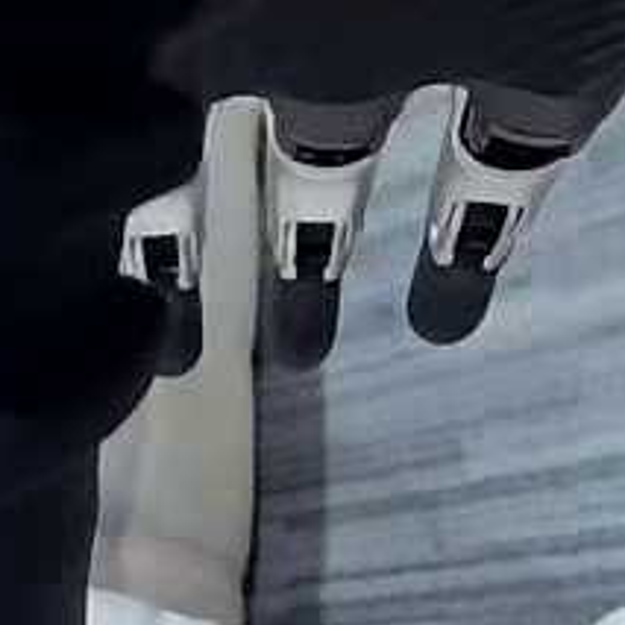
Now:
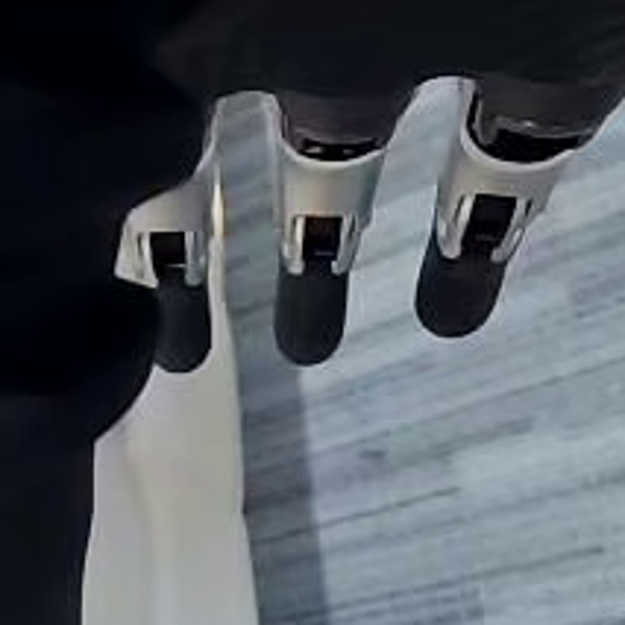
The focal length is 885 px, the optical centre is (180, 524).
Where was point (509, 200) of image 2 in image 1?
on the gripper
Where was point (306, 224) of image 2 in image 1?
on the gripper
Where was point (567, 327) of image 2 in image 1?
[579, 186]
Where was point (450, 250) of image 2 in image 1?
on the gripper
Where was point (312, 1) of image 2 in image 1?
on the gripper
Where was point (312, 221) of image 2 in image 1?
on the gripper
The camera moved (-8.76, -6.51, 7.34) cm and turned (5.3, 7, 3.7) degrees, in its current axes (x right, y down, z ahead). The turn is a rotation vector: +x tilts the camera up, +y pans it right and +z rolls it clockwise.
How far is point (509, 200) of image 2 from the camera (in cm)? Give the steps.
Same point in image 1: it moves with the camera, so can't triangulate
Depth ~ 13.9 cm
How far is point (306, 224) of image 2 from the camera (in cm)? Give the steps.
Same point in image 1: it moves with the camera, so can't triangulate
Depth ~ 16.7 cm
